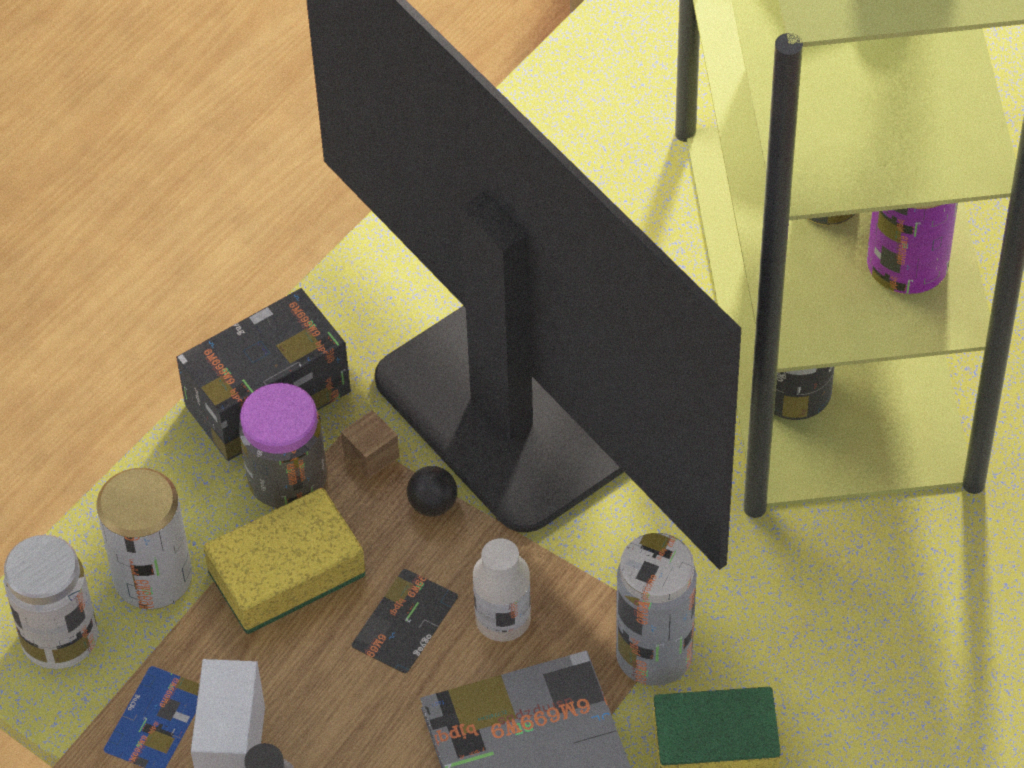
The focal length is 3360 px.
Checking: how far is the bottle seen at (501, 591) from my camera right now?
The bottle seen at (501, 591) sits about 8.8 ft away.
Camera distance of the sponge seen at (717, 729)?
8.8 ft.
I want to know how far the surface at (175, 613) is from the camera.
Looks like 9.1 ft.
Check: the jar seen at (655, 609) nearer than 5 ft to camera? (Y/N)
N
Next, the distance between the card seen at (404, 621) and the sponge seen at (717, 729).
I'd say 0.9 ft.
